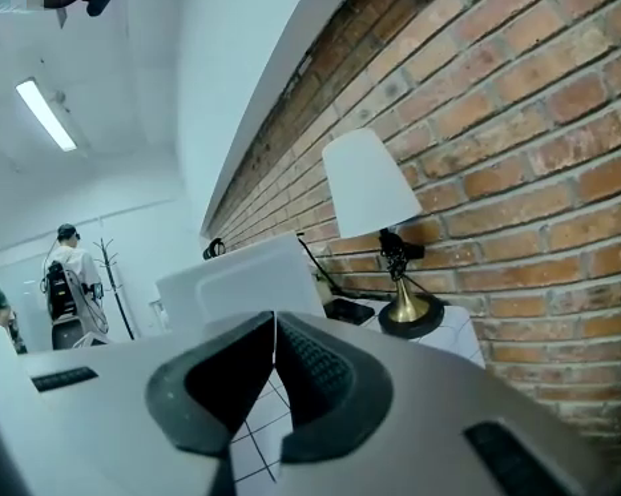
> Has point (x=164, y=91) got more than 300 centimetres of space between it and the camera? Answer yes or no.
No.
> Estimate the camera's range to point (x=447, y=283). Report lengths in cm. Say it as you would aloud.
Forty-one centimetres.
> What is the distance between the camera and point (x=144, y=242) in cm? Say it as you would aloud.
Two hundred thirty centimetres.
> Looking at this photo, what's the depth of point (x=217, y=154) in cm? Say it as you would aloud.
Eighty-nine centimetres.
